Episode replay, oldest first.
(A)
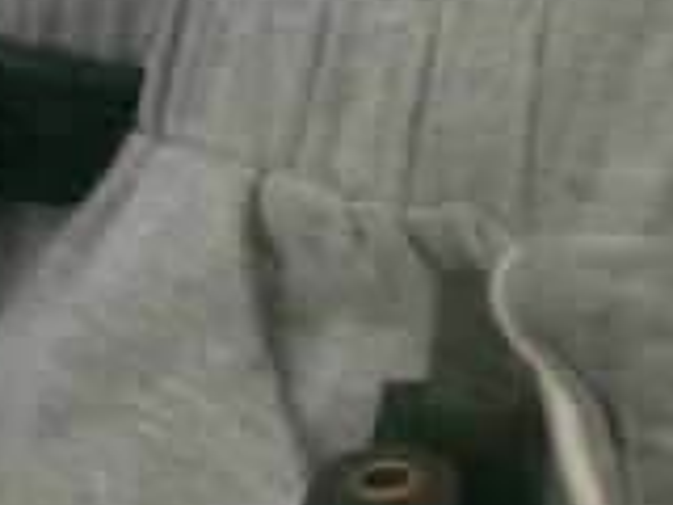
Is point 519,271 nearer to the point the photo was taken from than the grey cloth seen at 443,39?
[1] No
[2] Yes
2
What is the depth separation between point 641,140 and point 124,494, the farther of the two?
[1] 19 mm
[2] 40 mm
2
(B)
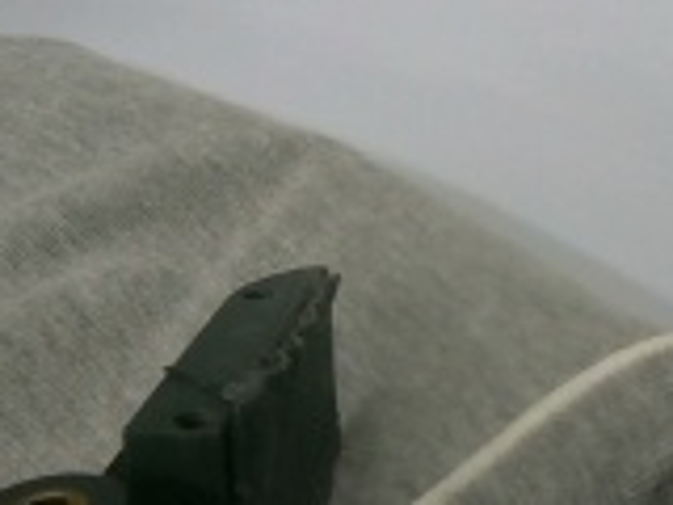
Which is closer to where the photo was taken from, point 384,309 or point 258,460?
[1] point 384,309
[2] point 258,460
2
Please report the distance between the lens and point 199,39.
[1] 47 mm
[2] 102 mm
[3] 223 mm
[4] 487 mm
3
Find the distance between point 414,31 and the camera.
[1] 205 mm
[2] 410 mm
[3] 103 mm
1
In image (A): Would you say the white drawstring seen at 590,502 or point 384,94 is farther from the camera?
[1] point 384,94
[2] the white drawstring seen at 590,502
1
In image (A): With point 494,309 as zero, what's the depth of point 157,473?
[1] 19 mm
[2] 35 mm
2
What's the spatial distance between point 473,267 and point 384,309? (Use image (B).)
14 mm
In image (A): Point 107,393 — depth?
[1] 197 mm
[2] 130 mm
2
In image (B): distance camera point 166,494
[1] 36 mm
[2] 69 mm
2
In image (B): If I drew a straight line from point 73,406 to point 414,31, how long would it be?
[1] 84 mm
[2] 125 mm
2
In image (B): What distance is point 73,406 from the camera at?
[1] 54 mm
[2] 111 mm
2
